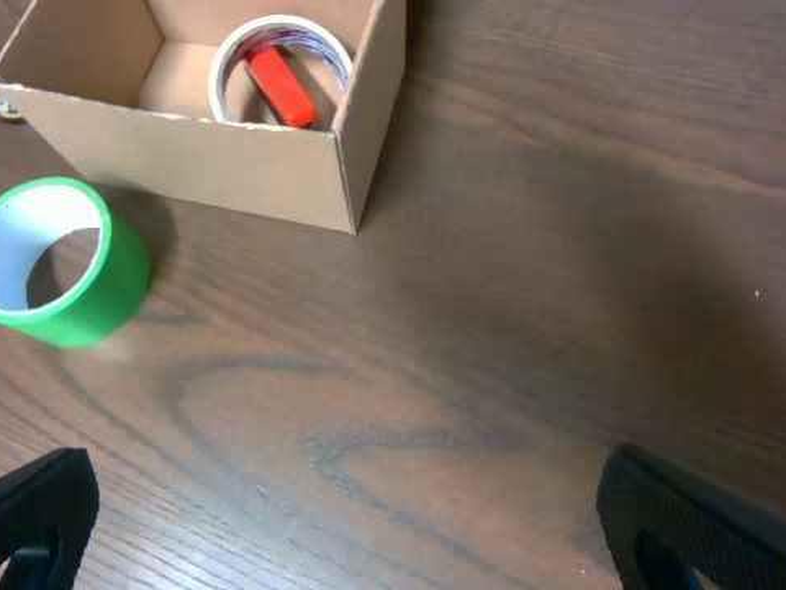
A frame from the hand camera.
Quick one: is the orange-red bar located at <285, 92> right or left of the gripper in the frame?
left
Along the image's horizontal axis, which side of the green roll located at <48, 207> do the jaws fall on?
right
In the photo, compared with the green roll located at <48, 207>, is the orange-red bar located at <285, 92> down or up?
up
